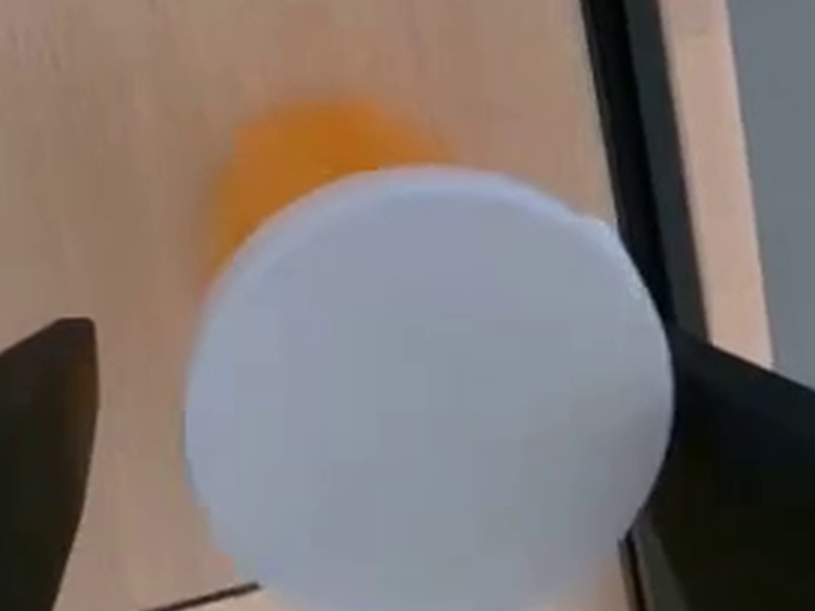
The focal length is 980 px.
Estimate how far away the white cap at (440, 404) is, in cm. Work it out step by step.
Real size ~ 4.3 cm
Edge pixels: (187, 404), (669, 404)
Size in pixels = 669 - 187 = 482 px
Distance = focal length * real size / size in pixels = 980 * 4.3 / 482 = 8.7 cm
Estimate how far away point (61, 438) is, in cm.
9.2
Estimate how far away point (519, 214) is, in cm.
8.3
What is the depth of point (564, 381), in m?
0.086
